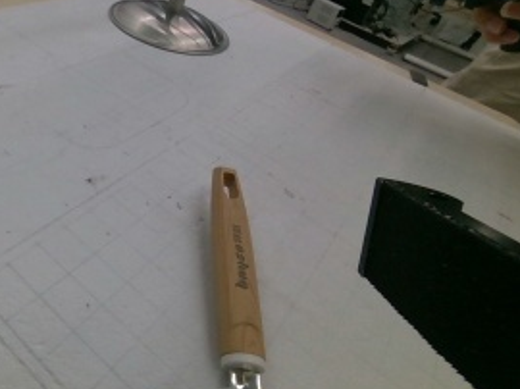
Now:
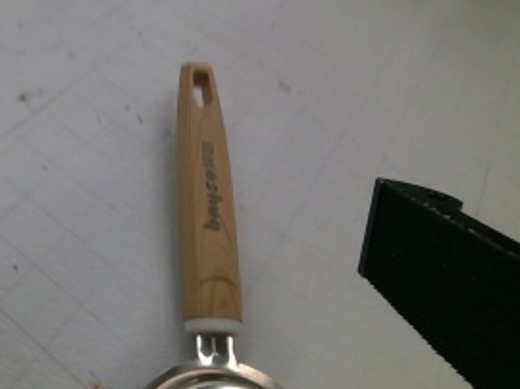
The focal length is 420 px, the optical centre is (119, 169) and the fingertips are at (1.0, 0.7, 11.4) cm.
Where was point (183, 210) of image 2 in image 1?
[218, 273]
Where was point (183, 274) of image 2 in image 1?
[218, 322]
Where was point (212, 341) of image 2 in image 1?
[243, 376]
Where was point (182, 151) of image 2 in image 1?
[216, 229]
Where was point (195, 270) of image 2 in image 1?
[229, 316]
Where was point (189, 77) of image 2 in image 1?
[220, 177]
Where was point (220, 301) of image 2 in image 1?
[249, 341]
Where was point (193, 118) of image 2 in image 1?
[225, 206]
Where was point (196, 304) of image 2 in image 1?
[230, 342]
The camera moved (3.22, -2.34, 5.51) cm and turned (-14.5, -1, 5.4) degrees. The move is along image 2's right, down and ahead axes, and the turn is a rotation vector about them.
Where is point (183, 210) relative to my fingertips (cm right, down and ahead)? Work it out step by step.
Match in image 1: (218, 273)
Lens distortion: small
Corrected for the turn = (218, 273) rotated by (14.5, 1, -5.4) degrees = (227, 155)
Parallax in y = 155 - 210 = -55 px
Pixels from centre = 155 - 169 = -14 px
Depth = (focal length · move down - pixels from centre · move ahead) / parallax = (420 · (-2.34) - (-14) · 5.51) / (-55) = (-982.8 - (-77.14)) / (-55) = -905.66 / (-55) = 16.5 cm
Right of the camera = (x - centre x) · depth / focal length = (183 - 119) · 16.5 / 420 = 2.5 cm
Down from the camera = (y - centre y) · depth / focal length = (210 - 169) · 16.5 / 420 = 1.6 cm
Offset = (right, down, depth) - fingertips = (2.5, 1.6, 16.5) - (1.0, 0.7, 11.4) = (1.5, 0.9, 5.1) cm
Is that point where the fingertips would close? no
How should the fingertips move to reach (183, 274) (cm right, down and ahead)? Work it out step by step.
Match in image 1: (218, 322)
Lens distortion: small
Corrected for the turn = (218, 322) rotated by (14.5, 1, -5.4) degrees = (229, 200)
Parallax in y = 200 - 274 = -74 px
Pixels from centre = 200 - 169 = 31 px
Depth = (focal length · move down - pixels from centre · move ahead) / parallax = (420 · (-2.34) - 31 · 5.51) / (-74) = (-982.8 - 170.81) / (-74) = -1153.61 / (-74) = 15.6 cm
Right of the camera = (x - centre x) · depth / focal length = (183 - 119) · 15.6 / 420 = 2.4 cm
Down from the camera = (y - centre y) · depth / focal length = (274 - 169) · 15.6 / 420 = 3.9 cm
Offset = (right, down, depth) - fingertips = (2.4, 3.9, 15.6) - (1.0, 0.7, 11.4) = (1.4, 3.2, 4.2) cm
Is that point where the fingertips would close? no
